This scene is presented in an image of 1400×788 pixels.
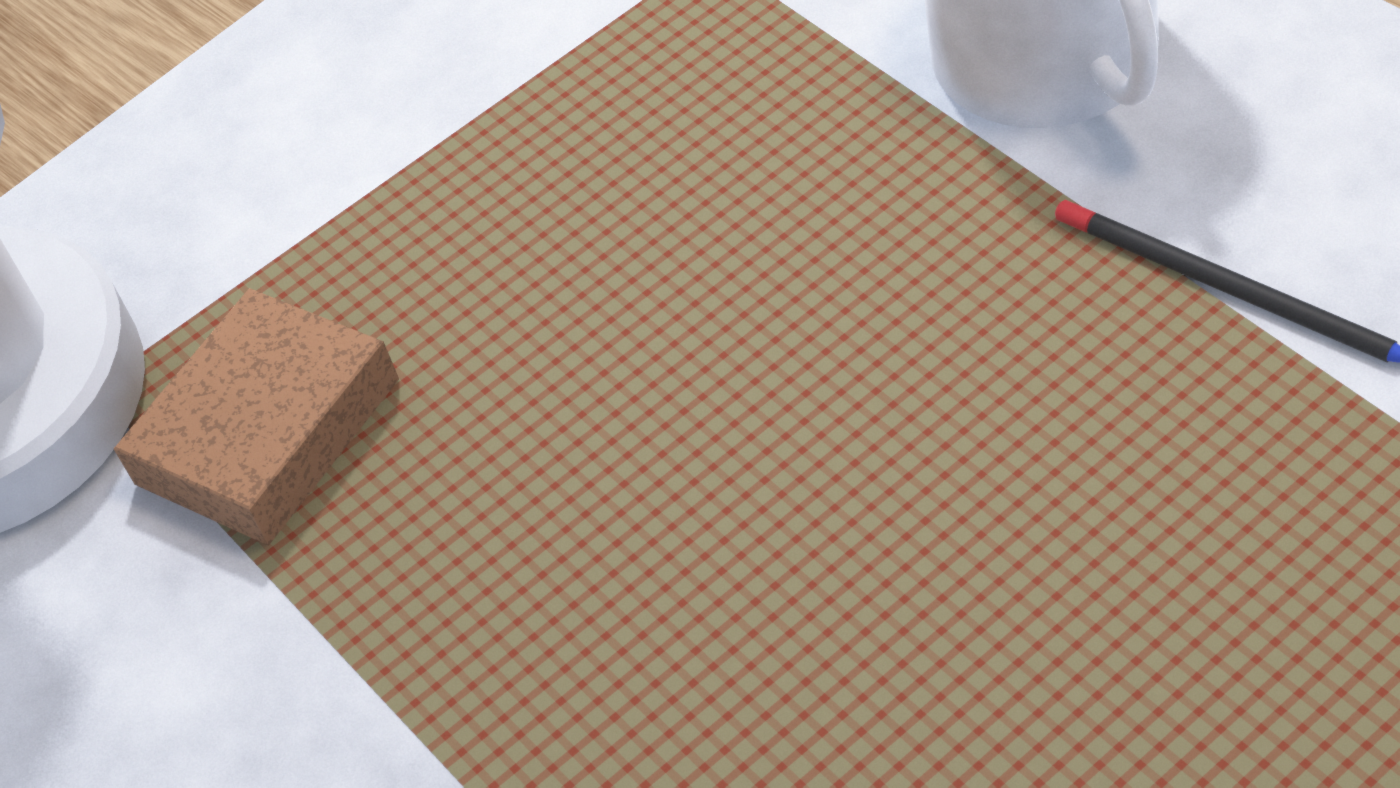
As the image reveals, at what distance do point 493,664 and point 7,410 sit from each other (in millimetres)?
213

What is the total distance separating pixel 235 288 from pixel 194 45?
1.181 m

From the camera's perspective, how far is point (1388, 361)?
84.1 centimetres

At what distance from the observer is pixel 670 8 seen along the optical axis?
101.1cm

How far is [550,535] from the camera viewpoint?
0.853 m

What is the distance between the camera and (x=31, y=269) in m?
0.926

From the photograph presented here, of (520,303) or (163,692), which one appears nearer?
(163,692)

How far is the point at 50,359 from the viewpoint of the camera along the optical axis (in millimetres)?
895

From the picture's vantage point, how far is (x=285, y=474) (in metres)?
0.863

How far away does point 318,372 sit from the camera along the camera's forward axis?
0.884m

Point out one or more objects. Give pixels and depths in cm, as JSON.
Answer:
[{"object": "pen", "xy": [1230, 282], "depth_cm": 86.5}]

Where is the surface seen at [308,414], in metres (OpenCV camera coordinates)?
(-0.143, 0.007, 0.873)

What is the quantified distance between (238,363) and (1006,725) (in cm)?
31.9

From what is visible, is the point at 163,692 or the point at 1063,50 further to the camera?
the point at 1063,50

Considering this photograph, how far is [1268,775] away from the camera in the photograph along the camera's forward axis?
75.2cm

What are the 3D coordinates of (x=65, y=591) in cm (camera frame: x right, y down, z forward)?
(-23.1, 7.2, 87.2)
